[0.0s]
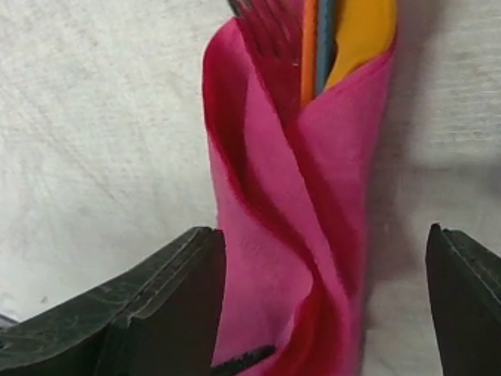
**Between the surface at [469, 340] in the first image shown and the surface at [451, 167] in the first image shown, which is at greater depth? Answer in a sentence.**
The surface at [451, 167] in the first image shown is further away.

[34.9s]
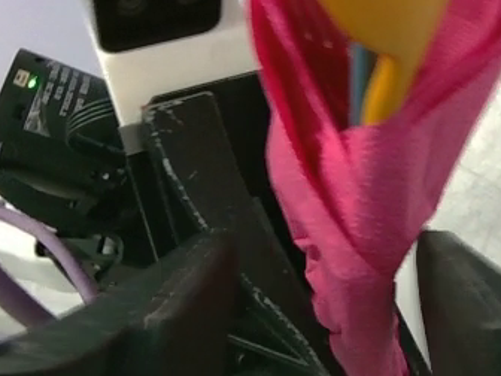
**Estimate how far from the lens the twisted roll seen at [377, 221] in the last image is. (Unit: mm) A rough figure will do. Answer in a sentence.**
Its depth is about 113 millimeters.

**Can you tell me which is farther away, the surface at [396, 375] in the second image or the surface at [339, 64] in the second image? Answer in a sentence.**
That's the surface at [396, 375] in the second image.

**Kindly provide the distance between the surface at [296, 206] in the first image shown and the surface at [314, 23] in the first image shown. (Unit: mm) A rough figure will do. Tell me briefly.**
About 56 millimeters, straight-line.

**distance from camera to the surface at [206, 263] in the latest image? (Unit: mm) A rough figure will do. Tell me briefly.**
Estimated at 122 millimeters.

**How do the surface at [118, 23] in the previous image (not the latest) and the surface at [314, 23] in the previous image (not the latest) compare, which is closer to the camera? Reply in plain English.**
Going with the surface at [314, 23] in the previous image (not the latest).

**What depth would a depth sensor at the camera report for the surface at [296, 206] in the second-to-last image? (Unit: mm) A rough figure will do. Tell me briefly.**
Close to 183 millimeters.

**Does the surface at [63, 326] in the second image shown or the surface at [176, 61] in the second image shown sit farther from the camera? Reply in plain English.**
Looks like the surface at [176, 61] in the second image shown.

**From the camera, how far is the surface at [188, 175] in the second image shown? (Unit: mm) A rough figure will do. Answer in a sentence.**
It's roughly 175 millimeters from the lens.

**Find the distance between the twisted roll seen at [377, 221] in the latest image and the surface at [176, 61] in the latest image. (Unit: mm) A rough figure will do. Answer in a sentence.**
It comes to 112 millimeters.

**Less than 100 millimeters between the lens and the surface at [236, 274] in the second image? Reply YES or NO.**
NO

